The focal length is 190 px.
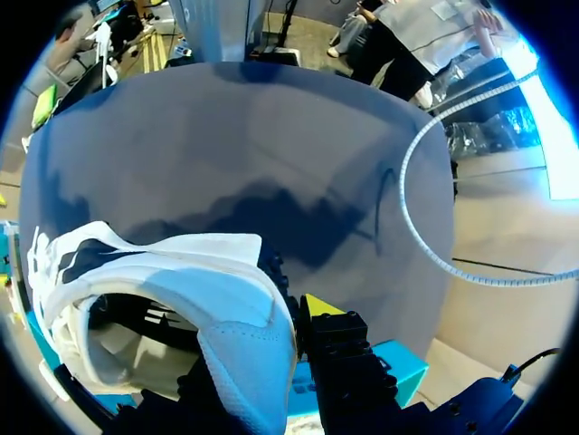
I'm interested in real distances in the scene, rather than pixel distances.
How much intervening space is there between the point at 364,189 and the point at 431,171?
25.2 cm

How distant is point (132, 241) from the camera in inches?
10.47

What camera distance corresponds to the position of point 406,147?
37.9cm

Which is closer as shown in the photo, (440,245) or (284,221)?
(284,221)

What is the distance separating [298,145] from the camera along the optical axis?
1.067 feet

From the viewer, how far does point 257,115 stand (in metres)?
0.310

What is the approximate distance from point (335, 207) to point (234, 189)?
0.178 metres

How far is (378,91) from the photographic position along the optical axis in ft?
1.203

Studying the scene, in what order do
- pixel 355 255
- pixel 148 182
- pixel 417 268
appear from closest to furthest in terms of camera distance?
pixel 148 182
pixel 355 255
pixel 417 268

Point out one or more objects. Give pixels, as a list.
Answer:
- shoe (182, 282)

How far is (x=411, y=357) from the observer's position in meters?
0.283

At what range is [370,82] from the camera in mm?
910

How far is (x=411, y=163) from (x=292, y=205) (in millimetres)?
319

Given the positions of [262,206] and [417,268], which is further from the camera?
[417,268]

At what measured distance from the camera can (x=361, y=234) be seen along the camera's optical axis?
350 millimetres

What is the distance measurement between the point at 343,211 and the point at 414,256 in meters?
0.230

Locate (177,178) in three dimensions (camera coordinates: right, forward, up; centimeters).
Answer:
(-18.9, 28.5, 7.6)

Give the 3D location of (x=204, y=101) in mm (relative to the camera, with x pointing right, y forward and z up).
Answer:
(-159, 290, 231)
